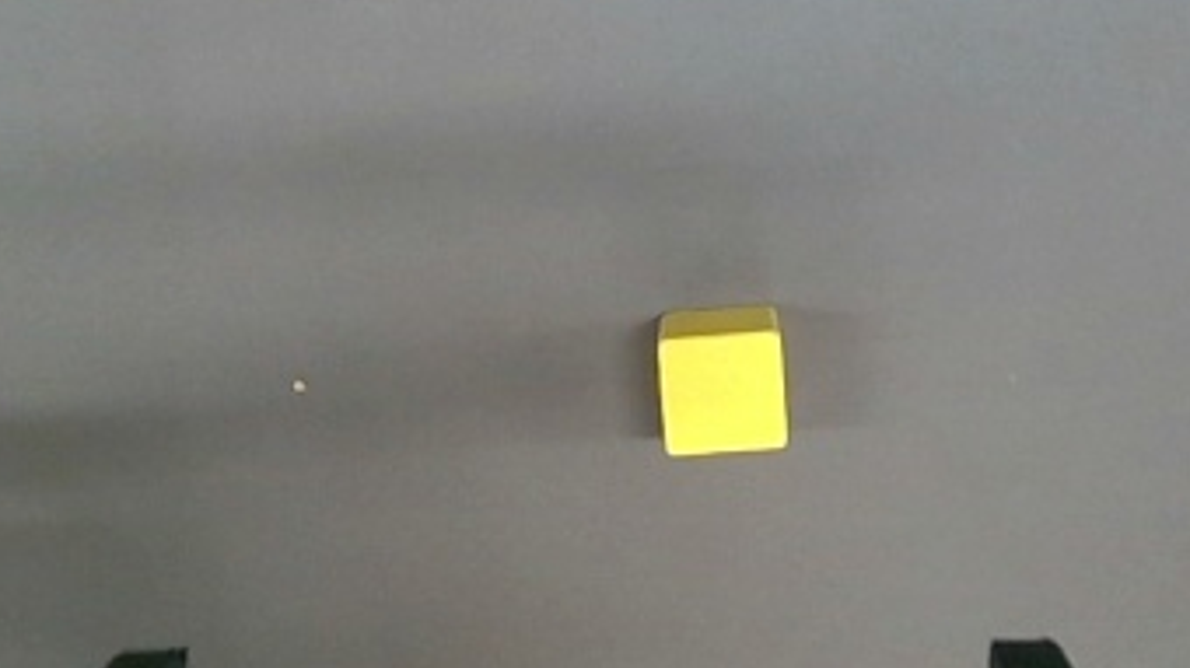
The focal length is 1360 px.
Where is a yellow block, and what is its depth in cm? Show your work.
Pixel: (722, 382)
Edges: (663, 385), (782, 376)
Apparent span = √((782 - 663)² + (385 - 376)²) = 119 px
Actual span ≈ 4.8 cm
Distance from the camera = focal length × actual span / apparent span = 1360 × 4.8 / 119 = 54.9 cm
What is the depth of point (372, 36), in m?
0.57
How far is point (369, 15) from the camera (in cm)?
57.2
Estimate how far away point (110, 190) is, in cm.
58.4
